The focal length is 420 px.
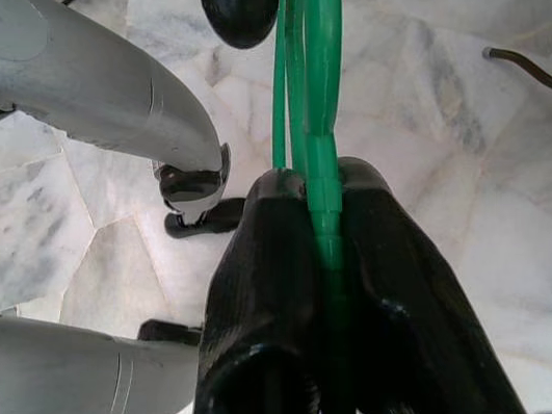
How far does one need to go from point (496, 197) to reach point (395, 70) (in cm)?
37.3

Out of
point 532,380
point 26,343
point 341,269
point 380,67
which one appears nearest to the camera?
point 341,269

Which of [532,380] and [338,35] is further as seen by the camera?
[532,380]

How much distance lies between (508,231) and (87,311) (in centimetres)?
85.0

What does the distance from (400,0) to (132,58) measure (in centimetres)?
94.5

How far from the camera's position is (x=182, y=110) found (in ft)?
1.262

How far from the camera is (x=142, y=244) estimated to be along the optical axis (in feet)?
2.700

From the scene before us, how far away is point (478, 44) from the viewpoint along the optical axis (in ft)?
3.304

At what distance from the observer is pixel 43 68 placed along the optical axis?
0.897 feet

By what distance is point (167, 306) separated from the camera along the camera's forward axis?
783mm

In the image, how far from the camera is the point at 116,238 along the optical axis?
830 millimetres

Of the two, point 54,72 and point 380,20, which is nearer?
point 54,72

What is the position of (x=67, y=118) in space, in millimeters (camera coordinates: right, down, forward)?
(-152, -65, 307)

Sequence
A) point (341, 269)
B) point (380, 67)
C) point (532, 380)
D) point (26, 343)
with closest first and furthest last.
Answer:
point (341, 269) → point (26, 343) → point (532, 380) → point (380, 67)

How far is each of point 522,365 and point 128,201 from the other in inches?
32.50

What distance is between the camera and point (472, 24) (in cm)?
102.7

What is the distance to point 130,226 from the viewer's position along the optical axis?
837 mm

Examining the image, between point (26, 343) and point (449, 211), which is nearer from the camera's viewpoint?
point (26, 343)

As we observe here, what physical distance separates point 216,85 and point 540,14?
0.813 metres

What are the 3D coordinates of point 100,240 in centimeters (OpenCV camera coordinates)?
(-34.5, 6.6, 83.0)

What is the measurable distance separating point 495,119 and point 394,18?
356mm

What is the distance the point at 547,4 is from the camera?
103.1 centimetres

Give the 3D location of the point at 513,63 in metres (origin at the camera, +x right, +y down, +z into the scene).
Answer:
(0.561, -0.339, 0.983)
